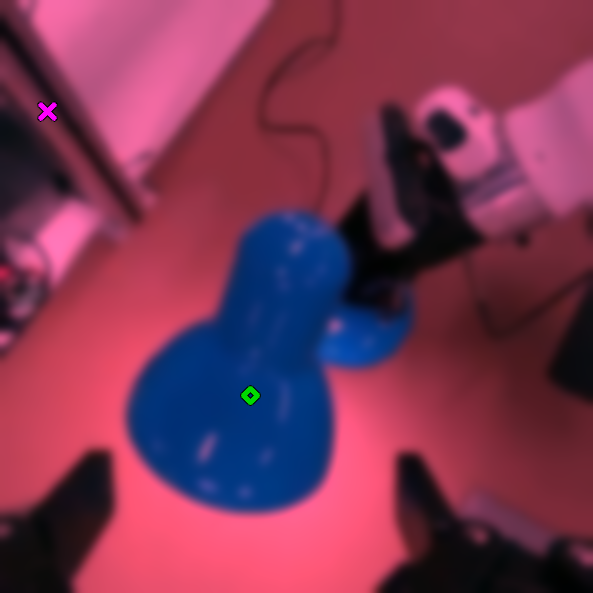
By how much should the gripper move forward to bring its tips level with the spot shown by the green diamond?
About 5.8 cm, forward only.

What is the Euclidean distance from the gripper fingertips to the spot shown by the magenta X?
Close to 33.4 cm.

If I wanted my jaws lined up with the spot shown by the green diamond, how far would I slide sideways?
Should be 0.7 cm left.

